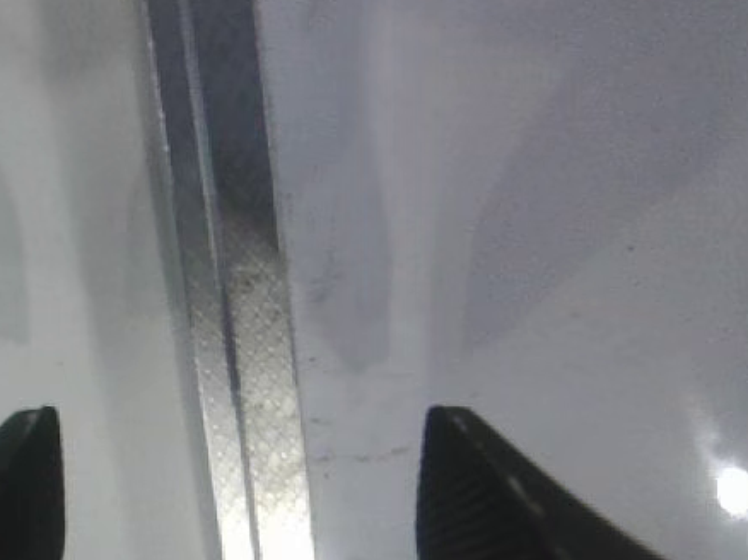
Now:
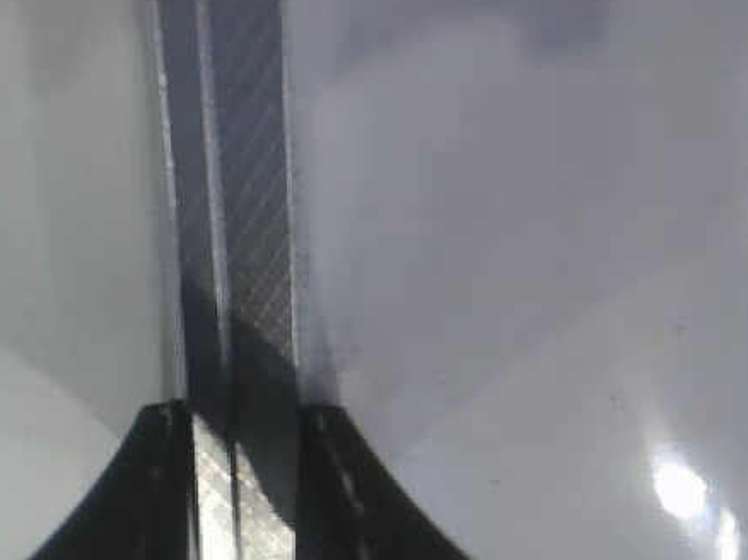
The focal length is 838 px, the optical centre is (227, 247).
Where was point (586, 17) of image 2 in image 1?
[519, 13]
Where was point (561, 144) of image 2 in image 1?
[507, 121]
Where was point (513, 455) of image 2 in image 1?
[489, 397]
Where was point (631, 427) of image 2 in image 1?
[593, 370]
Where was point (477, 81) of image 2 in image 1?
[431, 70]
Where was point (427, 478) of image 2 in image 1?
[414, 420]
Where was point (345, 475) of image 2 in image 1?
on the gripper
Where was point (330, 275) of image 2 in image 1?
[317, 241]
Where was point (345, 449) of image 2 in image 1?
on the gripper
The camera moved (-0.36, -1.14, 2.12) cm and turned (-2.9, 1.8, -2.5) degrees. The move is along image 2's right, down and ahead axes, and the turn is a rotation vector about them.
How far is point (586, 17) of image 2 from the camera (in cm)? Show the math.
In image 1: (519, 13)
Lens distortion: small
Corrected for the turn = (519, 13) rotated by (2.9, -1.8, 2.5) degrees = (505, -18)
Shift in x = 505 - 586 = -81 px
Pixels from centre = 505 - 227 = 278 px
Depth = (focal length * move right - pixels from centre * move ahead) / shift = (838 * (-0.36) - 278 * 2.12) / (-81) = (-301.68 - 589.36) / (-81) = -891.04 / (-81) = 11.0 cm
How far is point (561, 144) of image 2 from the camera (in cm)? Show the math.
In image 1: (507, 121)
Lens distortion: small
Corrected for the turn = (507, 121) rotated by (2.9, -1.8, 2.5) degrees = (486, 91)
Shift in x = 486 - 561 = -75 px
Pixels from centre = 486 - 227 = 259 px
Depth = (focal length * move right - pixels from centre * move ahead) / shift = (838 * (-0.36) - 259 * 2.12) / (-75) = (-301.68 - 549.08) / (-75) = -850.76 / (-75) = 11.3 cm
